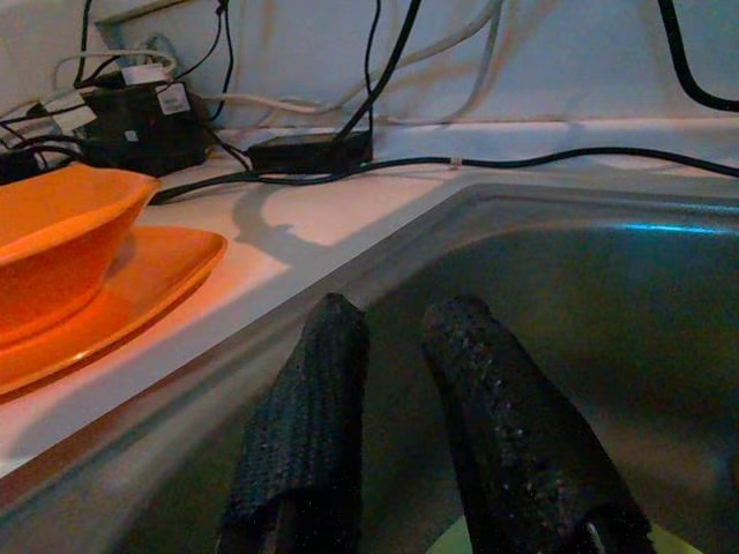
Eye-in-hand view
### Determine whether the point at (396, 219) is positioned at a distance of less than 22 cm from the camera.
No

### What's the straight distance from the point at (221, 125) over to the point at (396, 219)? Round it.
About 37 cm

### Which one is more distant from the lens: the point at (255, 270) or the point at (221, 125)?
The point at (221, 125)

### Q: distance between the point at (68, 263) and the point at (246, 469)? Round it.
About 18 cm

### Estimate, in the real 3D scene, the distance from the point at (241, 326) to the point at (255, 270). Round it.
About 6 cm

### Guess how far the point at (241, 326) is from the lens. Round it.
About 22 cm

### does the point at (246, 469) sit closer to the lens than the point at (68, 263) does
Yes

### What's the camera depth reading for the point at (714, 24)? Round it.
About 28 cm

